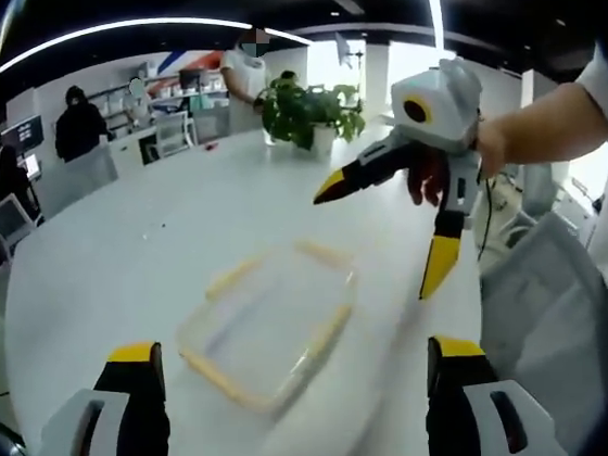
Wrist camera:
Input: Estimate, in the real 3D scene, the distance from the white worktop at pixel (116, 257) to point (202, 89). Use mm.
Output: 4126
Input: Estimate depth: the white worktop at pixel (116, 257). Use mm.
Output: 326
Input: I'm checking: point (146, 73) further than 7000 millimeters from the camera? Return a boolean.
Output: False
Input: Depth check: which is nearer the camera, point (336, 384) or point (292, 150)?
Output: point (336, 384)
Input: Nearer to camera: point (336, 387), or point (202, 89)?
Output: point (336, 387)
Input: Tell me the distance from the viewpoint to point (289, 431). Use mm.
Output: 146
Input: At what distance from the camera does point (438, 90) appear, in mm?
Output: 128
